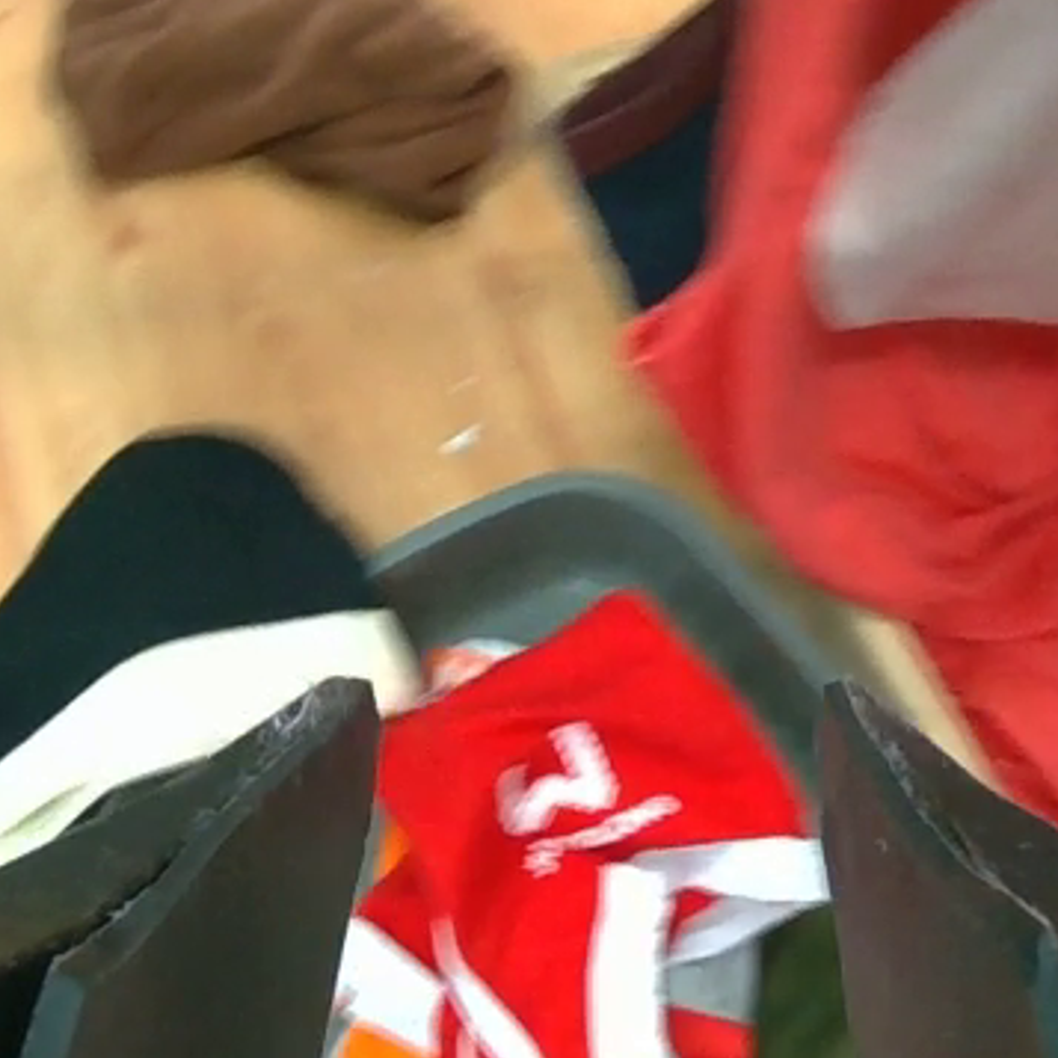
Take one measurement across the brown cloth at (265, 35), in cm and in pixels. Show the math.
Actual size ≈ 20.3 cm
Edge pixels: (65, 9), (506, 67)
Size in the image = √((506 − 65)² + (67 − 9)²) = 445 px
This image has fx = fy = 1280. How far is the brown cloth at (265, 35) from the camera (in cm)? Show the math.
Depth = focal length × actual size ÷ size in the image = 1280 × 20.3 ÷ 445 = 58.4 cm
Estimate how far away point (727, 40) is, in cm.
36.7
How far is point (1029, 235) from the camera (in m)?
0.357
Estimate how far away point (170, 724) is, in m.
0.405
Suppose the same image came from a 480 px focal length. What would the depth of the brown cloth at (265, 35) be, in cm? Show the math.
Depth = focal length × actual size ÷ size in the image = 480 × 20.3 ÷ 445 = 21.9 cm
